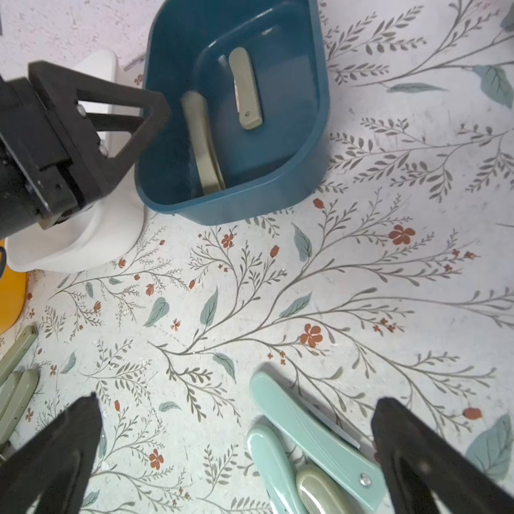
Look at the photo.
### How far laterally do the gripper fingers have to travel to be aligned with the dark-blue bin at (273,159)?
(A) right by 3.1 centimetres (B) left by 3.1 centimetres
A

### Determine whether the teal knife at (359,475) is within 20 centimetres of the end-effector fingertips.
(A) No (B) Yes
B

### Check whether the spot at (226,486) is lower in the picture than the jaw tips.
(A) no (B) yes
B

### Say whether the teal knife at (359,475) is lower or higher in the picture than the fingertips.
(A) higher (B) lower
B

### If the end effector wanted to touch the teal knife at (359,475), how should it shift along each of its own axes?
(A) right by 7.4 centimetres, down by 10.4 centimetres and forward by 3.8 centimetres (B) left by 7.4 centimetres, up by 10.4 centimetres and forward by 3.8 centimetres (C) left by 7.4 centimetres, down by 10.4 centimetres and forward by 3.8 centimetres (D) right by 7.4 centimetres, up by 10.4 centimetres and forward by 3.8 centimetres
A

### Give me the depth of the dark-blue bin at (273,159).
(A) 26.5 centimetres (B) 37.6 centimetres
A

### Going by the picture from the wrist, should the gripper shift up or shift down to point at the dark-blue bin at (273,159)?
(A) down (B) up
B

